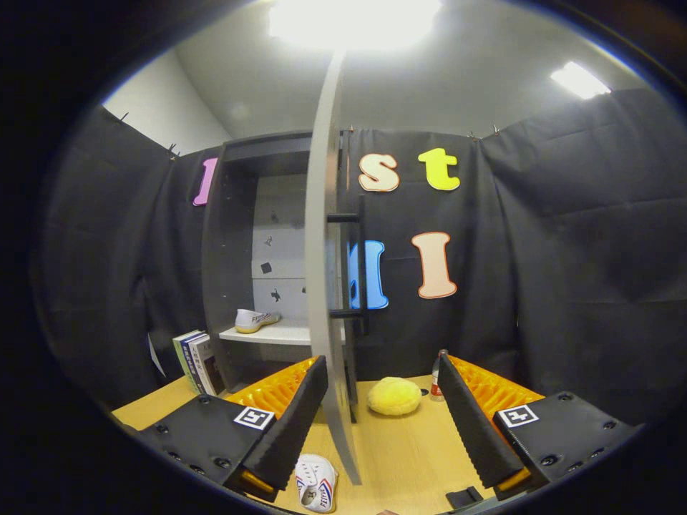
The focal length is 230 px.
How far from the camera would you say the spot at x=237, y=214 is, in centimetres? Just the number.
65.4
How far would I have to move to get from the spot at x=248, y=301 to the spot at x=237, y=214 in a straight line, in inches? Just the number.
12.0
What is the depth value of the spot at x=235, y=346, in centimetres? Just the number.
59.1
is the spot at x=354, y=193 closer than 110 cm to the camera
yep
